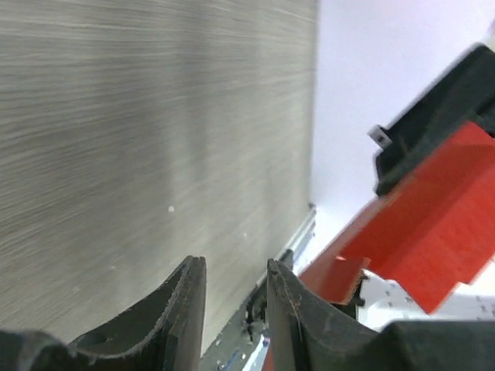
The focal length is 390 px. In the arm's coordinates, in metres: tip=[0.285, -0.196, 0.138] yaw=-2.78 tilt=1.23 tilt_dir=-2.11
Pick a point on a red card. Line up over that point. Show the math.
Red card: pixel (453, 218)
Where the gripper would land: (10, 225)
Offset right in the image ≈ 0.040 m
Offset up in the image ≈ 0.016 m
Image right, in the arm's axes = (cos(yaw), sin(yaw)) = (cos(-2.78), sin(-2.78)) = (-0.935, -0.354)
Image up, in the arm's axes = (-sin(yaw), cos(yaw)) = (0.354, -0.935)
Move = offset right · image right + offset up · image up = 0.040 · (-0.935, -0.354) + 0.016 · (0.354, -0.935) = (-0.032, -0.029) m
Target = tip + move = (0.285, -0.196) + (-0.032, -0.029) = (0.253, -0.225) m
Distance to move = √((-0.032)² + (-0.029)²) = 0.043 m
Lined up to begin with (within 0.02 m)? 0.043 ≥ 0.02, so no
